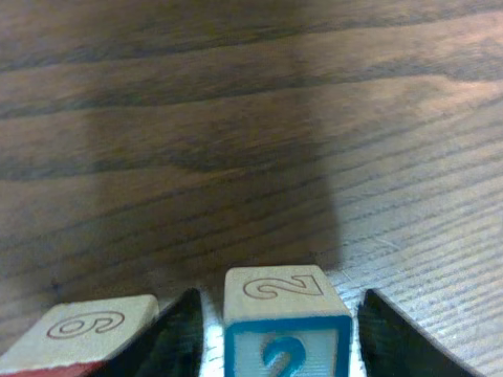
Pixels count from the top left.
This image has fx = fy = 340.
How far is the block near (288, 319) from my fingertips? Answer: 22 millimetres
